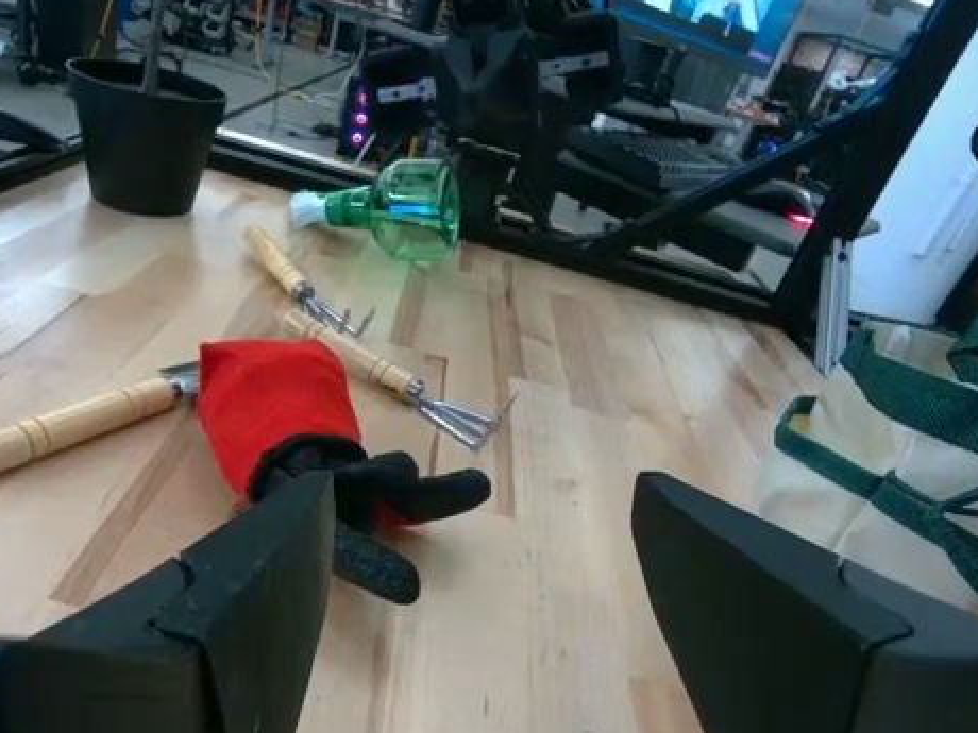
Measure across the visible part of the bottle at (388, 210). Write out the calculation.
Actual size ≈ 14.1 cm
Endpoints: (292, 210), (458, 210)
Apparent size = 458 - 292 = 166 px
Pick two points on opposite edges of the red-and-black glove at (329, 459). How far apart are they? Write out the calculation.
Actual size ≈ 12.3 cm
Endpoints: (200, 355), (410, 524)
Apparent size = sqrt((410 - 200)^2 + (524 - 355)^2) = 270 px
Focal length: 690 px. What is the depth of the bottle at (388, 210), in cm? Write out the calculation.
Depth = focal length * actual size / apparent size = 690 * 14.1 / 166 = 58.6 cm
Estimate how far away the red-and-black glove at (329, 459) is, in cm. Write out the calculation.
Depth = focal length * actual size / apparent size = 690 * 12.3 / 270 = 31.4 cm
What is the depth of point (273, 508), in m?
0.089
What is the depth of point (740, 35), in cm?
114.2
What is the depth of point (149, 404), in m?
0.323
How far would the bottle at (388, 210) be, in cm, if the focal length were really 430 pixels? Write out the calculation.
Depth = focal length * actual size / apparent size = 430 * 14.1 / 166 = 36.5 cm
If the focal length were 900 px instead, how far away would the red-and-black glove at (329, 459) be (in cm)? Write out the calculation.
Depth = focal length * actual size / apparent size = 900 * 12.3 / 270 = 41.0 cm
